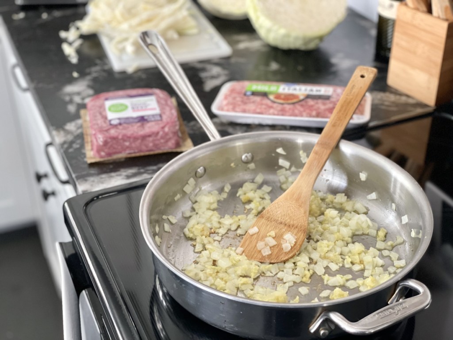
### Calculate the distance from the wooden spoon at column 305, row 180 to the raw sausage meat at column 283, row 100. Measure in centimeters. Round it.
22 cm

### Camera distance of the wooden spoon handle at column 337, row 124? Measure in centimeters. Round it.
94 cm

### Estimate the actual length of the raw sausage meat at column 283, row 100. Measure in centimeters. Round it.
19 cm

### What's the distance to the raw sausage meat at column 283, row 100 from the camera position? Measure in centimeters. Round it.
112 cm

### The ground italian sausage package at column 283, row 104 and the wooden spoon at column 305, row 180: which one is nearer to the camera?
The wooden spoon

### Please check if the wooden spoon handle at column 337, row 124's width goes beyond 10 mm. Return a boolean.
True

